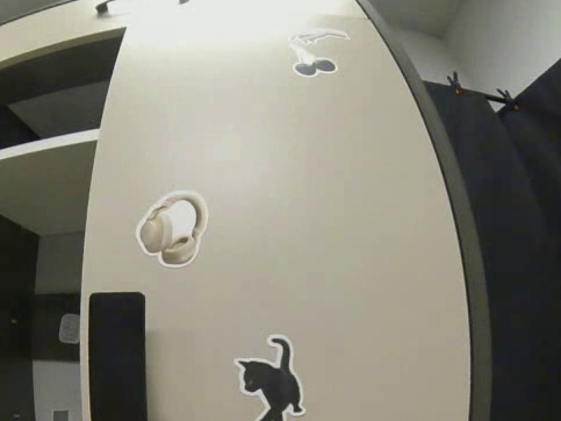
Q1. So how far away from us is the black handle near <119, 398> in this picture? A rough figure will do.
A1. 157 millimeters

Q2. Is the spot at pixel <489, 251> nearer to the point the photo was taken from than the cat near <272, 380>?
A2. no

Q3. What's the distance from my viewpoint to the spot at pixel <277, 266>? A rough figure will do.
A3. 223 millimeters

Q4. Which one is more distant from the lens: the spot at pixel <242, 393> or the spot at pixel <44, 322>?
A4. the spot at pixel <44, 322>

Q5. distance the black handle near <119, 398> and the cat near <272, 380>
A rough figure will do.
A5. 90 millimeters

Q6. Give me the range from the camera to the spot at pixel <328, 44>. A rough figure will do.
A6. 322 millimeters

